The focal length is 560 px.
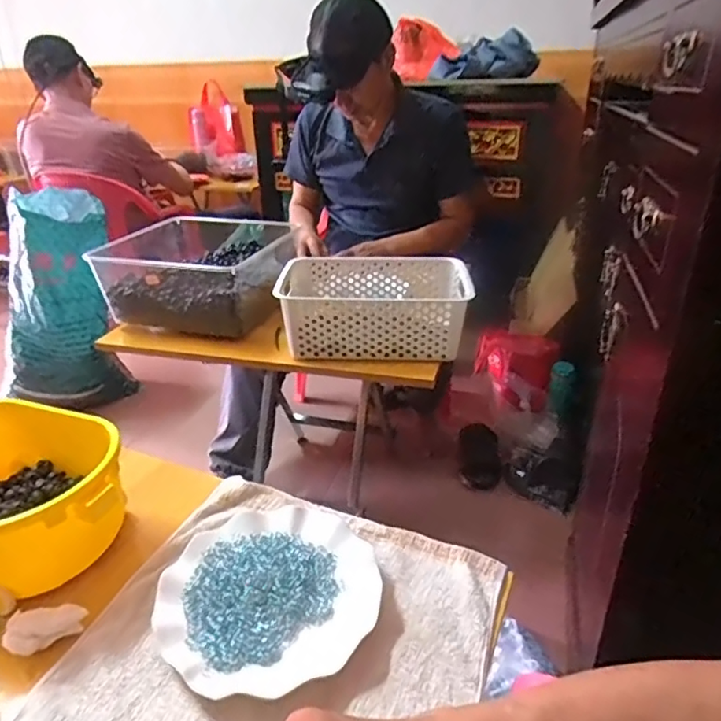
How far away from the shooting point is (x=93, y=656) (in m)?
0.443

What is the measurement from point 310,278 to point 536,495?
0.767 meters

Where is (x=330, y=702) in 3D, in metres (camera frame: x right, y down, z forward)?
(-0.021, 0.249, 0.408)

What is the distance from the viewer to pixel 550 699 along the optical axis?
340mm

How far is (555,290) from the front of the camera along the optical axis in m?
1.664

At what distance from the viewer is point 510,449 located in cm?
139.5

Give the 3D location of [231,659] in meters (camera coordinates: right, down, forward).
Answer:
(-0.098, 0.225, 0.423)

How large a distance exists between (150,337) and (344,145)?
0.686 meters

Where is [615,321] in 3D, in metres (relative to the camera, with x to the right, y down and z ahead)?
(0.373, -0.057, 0.818)

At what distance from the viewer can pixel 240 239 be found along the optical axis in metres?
1.163

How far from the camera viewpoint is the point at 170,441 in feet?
6.257

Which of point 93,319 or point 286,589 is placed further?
point 93,319

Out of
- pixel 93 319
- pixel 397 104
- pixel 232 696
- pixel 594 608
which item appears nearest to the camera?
pixel 232 696

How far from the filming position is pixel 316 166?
143.9cm

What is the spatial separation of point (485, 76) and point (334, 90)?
2.580 feet

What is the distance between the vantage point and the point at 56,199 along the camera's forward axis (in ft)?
5.567

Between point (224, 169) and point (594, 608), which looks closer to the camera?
point (594, 608)

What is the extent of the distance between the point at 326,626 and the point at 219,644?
0.281ft

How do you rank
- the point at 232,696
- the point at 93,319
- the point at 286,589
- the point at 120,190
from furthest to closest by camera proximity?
1. the point at 120,190
2. the point at 93,319
3. the point at 286,589
4. the point at 232,696

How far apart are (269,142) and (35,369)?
1.025 meters

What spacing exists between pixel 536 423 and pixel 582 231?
52.1 cm

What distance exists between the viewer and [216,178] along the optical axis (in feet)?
8.578

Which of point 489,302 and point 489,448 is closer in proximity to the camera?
point 489,448
